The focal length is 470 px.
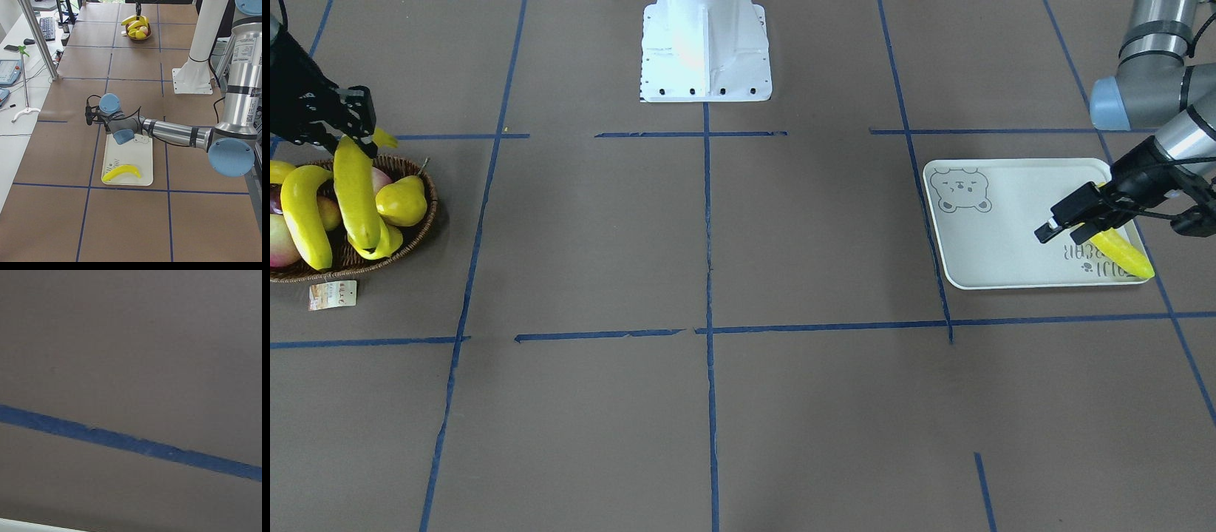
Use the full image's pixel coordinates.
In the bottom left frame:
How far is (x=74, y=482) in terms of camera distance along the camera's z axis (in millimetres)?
284

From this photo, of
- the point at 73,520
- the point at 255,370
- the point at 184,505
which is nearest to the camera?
the point at 73,520

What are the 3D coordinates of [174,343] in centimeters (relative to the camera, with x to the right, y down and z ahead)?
(2.9, -3.9, 31.2)

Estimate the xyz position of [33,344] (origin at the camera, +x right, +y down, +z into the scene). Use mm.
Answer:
(-58, -34, 286)

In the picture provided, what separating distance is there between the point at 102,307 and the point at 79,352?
0.033m

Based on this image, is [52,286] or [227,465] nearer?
[52,286]

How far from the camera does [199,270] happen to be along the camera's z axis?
0.323 metres

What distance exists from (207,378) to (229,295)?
0.063 meters

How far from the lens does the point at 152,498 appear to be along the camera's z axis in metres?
0.298

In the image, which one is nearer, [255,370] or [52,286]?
[52,286]

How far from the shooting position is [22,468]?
277mm

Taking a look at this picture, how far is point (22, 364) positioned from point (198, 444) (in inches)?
4.87

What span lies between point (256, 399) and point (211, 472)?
6.3 cm

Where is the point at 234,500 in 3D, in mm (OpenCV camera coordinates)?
(71, 69, 314)

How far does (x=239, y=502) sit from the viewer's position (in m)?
0.316

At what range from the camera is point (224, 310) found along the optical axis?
12.83 inches

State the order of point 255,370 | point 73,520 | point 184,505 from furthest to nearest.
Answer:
point 255,370, point 184,505, point 73,520

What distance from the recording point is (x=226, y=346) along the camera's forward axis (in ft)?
1.062

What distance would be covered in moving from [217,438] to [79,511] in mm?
104

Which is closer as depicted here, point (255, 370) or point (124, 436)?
point (124, 436)

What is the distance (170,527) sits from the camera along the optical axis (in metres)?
0.299

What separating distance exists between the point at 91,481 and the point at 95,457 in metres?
0.015

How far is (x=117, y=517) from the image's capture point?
0.951 ft
